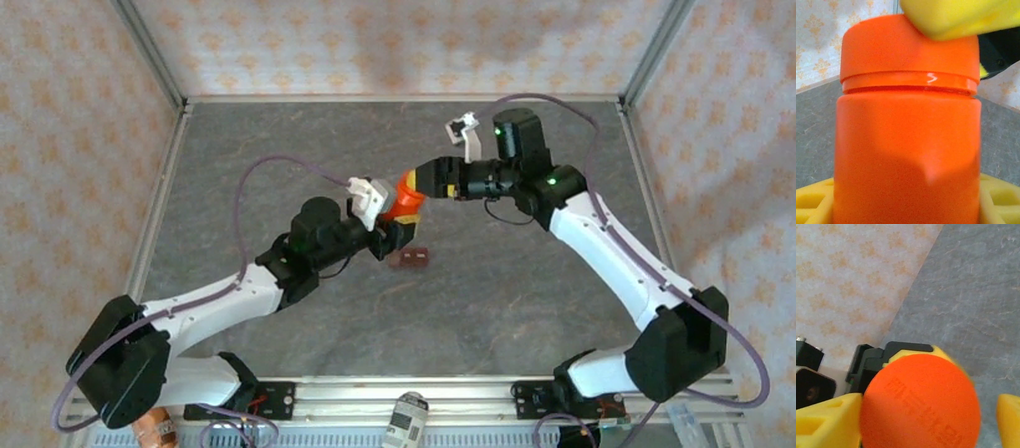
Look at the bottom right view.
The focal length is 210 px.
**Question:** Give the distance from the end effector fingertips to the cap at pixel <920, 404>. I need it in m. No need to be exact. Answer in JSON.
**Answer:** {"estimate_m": 0.01}

